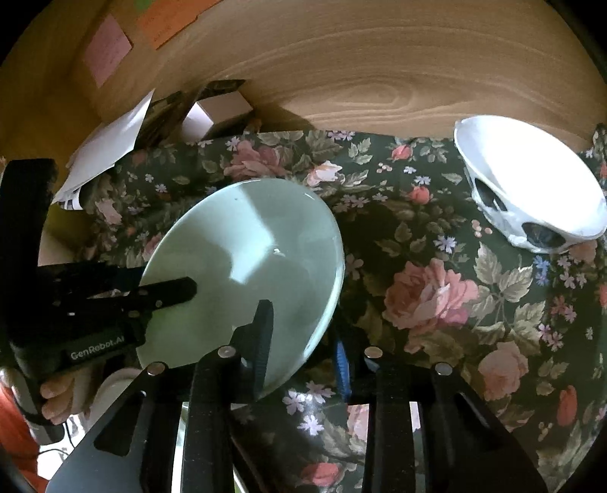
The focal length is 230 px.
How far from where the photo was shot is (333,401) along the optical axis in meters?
0.106

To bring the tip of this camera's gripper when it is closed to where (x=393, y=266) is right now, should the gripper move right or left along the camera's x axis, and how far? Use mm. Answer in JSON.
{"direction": "right", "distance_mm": 60}

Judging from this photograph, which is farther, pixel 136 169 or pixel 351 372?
pixel 136 169

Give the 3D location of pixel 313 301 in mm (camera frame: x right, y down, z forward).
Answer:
(10, 31, 143)

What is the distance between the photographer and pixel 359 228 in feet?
0.543

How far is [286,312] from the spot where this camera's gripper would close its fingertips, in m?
0.021

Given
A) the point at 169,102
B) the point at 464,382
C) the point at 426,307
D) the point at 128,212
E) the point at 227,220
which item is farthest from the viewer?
the point at 128,212

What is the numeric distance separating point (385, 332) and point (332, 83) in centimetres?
22.2

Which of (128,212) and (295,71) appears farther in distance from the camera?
(128,212)

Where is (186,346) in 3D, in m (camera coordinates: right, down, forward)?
(-0.081, 0.069, 0.147)

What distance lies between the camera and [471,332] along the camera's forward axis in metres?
0.099

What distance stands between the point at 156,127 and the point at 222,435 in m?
0.272

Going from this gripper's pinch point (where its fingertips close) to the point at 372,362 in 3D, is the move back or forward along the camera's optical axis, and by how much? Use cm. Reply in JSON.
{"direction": "back", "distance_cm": 5.7}

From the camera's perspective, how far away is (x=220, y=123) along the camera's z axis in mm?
200

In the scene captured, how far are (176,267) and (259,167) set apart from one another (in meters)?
0.124

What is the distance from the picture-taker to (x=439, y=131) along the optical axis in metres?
0.182

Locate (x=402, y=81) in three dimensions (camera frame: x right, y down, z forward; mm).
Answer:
(97, -157, 158)

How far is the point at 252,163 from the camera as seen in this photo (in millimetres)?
215

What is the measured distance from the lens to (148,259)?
24.3 cm

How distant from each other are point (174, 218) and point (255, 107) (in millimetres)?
169

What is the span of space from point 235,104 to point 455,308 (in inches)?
10.78

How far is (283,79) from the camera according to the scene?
197mm

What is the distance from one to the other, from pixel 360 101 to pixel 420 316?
7.99 inches

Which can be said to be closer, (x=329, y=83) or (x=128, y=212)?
(x=329, y=83)

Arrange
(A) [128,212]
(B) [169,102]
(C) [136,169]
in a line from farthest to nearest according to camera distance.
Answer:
(A) [128,212] → (B) [169,102] → (C) [136,169]

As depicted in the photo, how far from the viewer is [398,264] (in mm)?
139

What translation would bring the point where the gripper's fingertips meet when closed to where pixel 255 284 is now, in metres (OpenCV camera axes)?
(-0.033, -0.012, 0.044)
